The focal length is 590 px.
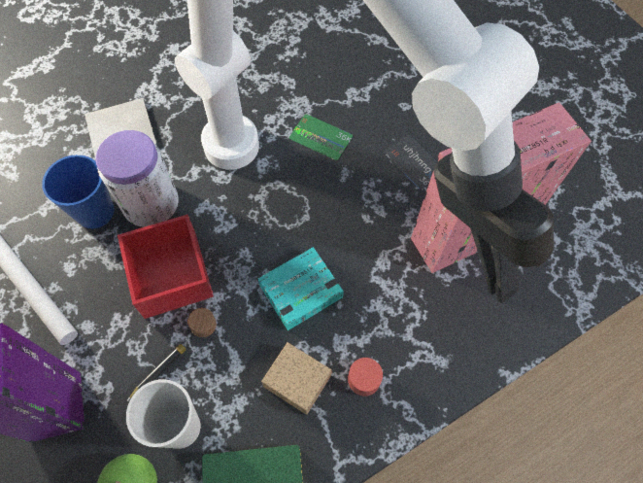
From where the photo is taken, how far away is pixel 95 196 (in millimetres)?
773

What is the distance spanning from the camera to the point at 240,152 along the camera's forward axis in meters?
0.860

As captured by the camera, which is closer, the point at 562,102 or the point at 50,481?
the point at 50,481

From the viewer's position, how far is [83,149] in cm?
90.1

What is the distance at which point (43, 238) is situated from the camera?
83.6 cm

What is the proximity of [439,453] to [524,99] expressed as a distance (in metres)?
0.992

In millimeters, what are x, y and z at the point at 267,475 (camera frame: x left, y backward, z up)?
(62, -678, -269)

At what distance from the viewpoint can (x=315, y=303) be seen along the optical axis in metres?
0.771

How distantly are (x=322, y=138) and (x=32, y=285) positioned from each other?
18.23 inches

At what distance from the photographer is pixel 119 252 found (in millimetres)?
828

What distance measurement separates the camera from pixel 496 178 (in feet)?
1.551

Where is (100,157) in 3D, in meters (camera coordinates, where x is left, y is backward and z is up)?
(0.279, -0.740, 0.105)

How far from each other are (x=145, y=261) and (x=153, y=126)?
23.3cm

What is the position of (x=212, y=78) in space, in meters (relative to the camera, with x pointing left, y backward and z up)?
(0.131, -0.705, 0.196)

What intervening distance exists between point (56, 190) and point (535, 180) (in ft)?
2.032

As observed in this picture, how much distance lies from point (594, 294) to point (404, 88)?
42.6 centimetres

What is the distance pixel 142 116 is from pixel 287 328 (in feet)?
1.360

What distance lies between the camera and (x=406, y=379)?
0.755 metres

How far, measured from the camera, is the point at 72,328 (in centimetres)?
75.9
